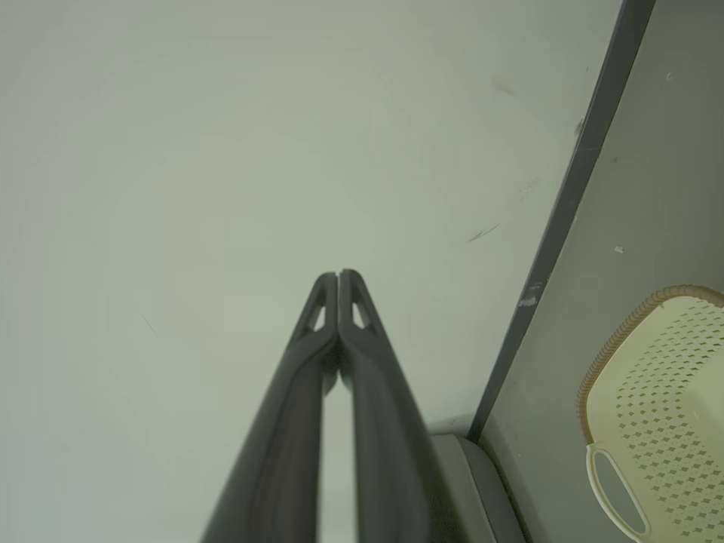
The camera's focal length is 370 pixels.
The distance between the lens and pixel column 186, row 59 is 39.7 cm.
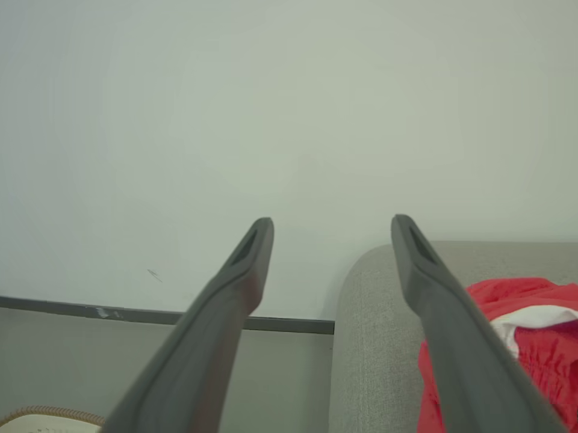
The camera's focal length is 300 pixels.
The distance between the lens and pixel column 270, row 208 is 53.7 cm.
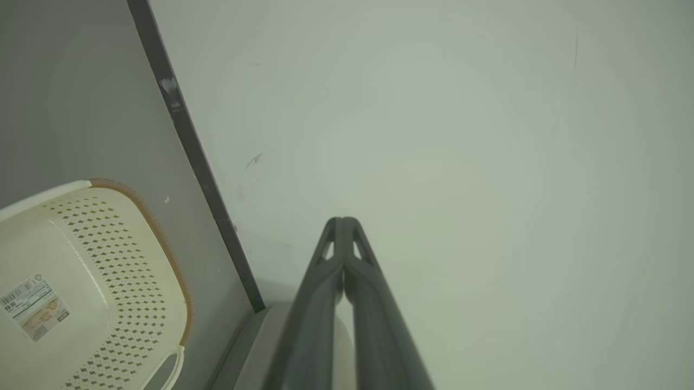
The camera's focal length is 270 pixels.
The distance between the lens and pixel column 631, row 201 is 53.2 cm.
